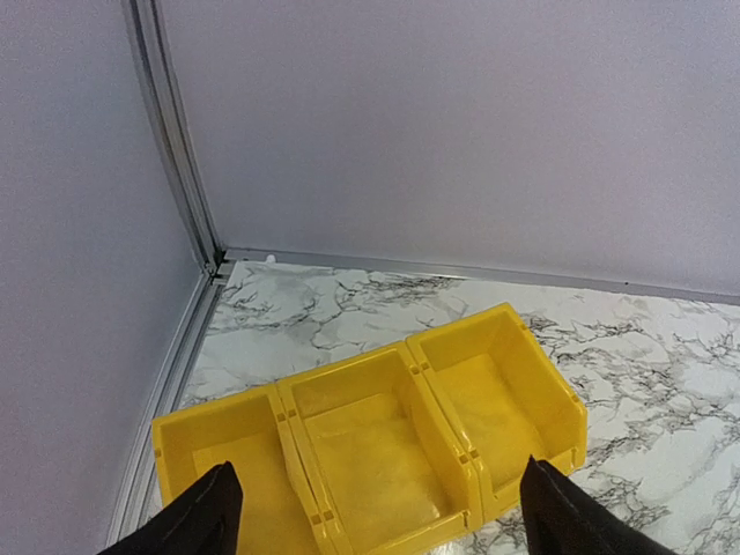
camera-to-yellow bins at pixel <382, 439> distance: 364 millimeters
camera depth of the surface at <278, 372>: 413 millimeters
distance camera to the surface at <443, 504>: 321 millimeters
measured distance the surface at <443, 504> to the yellow bins at pixel <382, 439>: 88 millimeters
the surface at <503, 103> distance to camera: 366 millimeters
the surface at <470, 27>/the surface at <444, 163> closer to camera: the surface at <470, 27>
the surface at <278, 372> distance from the surface at <661, 401>: 470 millimeters
